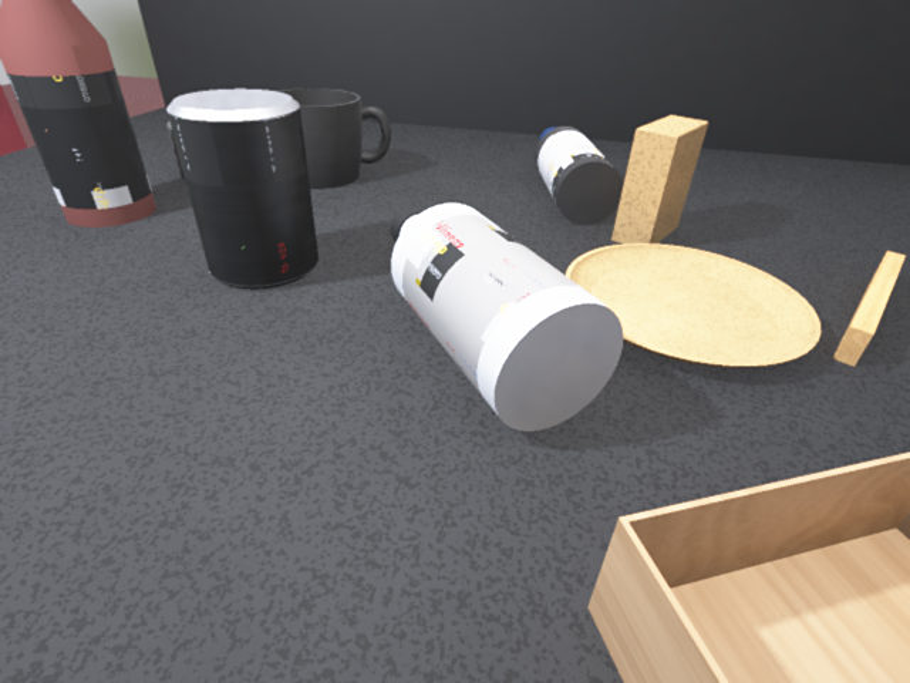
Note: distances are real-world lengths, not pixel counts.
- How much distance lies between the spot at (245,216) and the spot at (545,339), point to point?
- 20 centimeters
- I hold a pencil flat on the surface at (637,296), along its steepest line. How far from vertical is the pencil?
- 90°
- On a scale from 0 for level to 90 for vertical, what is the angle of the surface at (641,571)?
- 89°
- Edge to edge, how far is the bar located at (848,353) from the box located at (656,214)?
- 14 centimeters
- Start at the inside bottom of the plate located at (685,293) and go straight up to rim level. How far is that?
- 1 centimeter
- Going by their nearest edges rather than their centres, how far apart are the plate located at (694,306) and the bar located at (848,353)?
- 1 centimeter
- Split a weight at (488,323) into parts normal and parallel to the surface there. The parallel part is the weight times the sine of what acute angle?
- 54°
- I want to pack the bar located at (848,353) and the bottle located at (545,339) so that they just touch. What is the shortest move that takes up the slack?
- 15 centimeters
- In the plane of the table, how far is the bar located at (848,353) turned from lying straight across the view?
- 48°
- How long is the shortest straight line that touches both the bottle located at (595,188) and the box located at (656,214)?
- 1 centimeter
